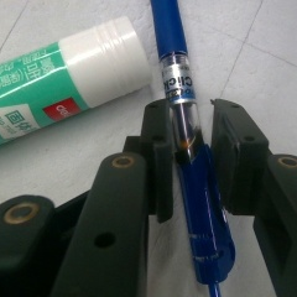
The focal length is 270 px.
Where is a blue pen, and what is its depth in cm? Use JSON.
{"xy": [183, 104], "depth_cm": 9.6}
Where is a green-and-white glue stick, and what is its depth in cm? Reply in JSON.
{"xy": [16, 100], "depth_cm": 8.5}
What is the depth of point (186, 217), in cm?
9.6
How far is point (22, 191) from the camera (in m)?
0.106
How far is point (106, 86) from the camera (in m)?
0.091
